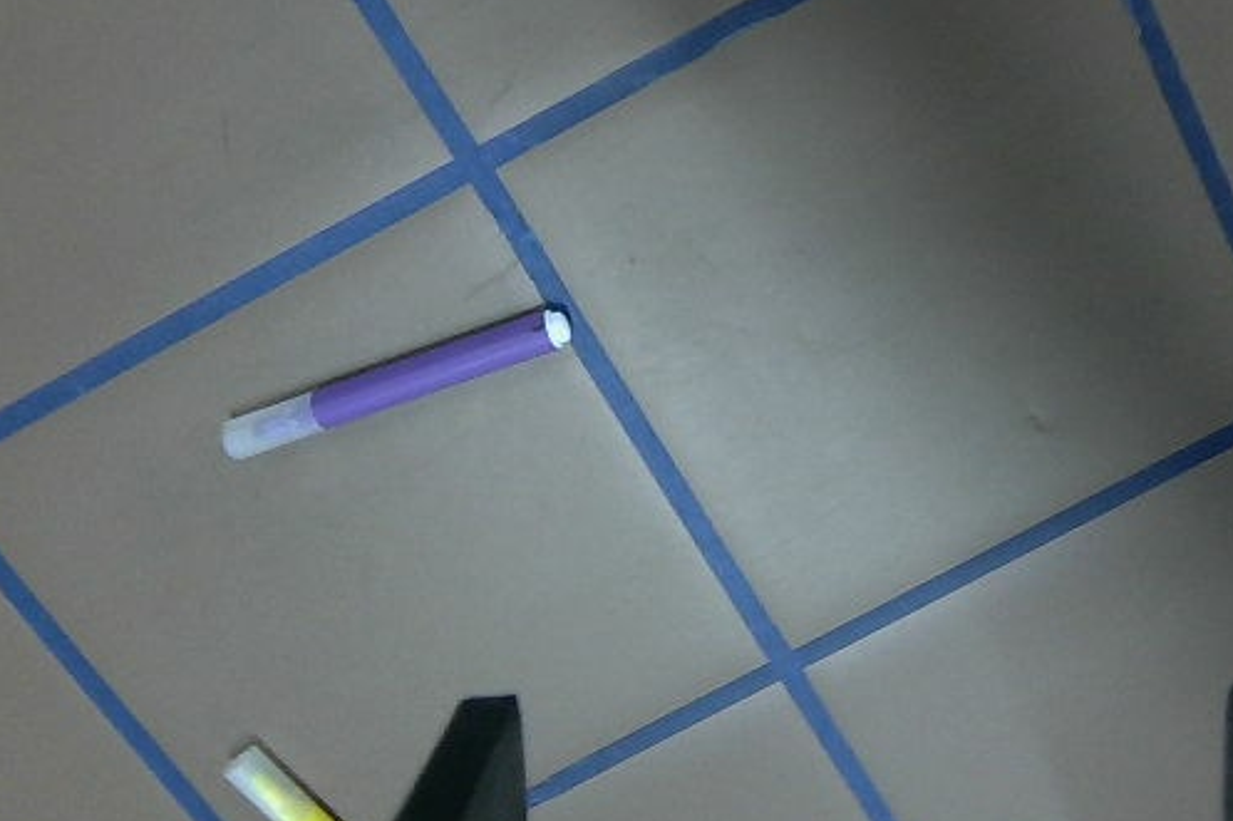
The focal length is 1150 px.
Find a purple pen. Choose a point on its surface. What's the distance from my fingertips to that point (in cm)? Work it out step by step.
Where the fingertips would meet: pixel (867, 714), depth: about 16.0 cm
Purple pen: pixel (537, 333), depth: about 42.0 cm
Forward = object depth - fingertip depth = 42.0 - 16.0 = 26.0 cm
Right of the fingertips: about -10.0 cm
Down from the fingertips: about -4.6 cm
Total distance = sqrt(forward^2 + right^2 + down^2) = sqrt(26.0^2 + (-10.0)^2 + (-4.6)^2) = 28.2 cm
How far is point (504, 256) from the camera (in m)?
0.425
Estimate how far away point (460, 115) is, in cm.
41.1
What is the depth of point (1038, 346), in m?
0.451
